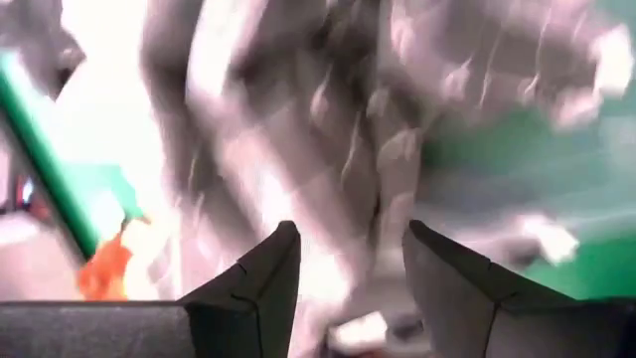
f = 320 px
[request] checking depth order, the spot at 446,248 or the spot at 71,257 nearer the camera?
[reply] The spot at 446,248.
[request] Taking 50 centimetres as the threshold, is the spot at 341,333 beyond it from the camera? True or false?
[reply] False.
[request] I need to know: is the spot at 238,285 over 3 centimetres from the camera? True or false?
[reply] True.
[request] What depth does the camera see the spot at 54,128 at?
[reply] 40.2 centimetres.
